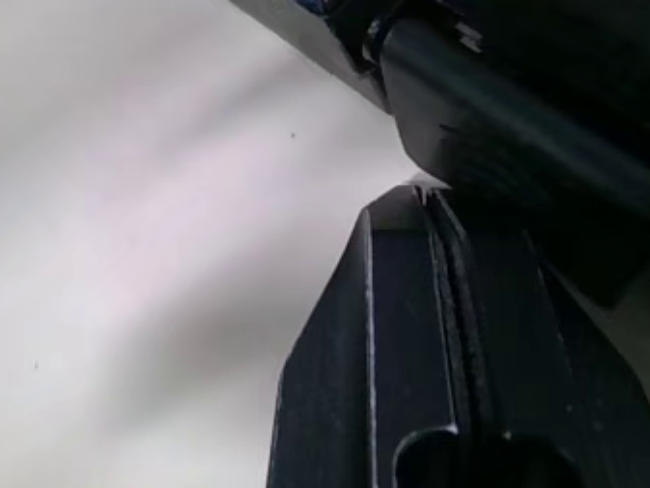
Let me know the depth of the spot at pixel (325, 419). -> ~6.2 cm
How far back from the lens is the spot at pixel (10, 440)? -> ~11.1 cm
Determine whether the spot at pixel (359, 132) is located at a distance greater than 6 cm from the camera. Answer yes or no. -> yes
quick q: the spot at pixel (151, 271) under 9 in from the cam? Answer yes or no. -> yes
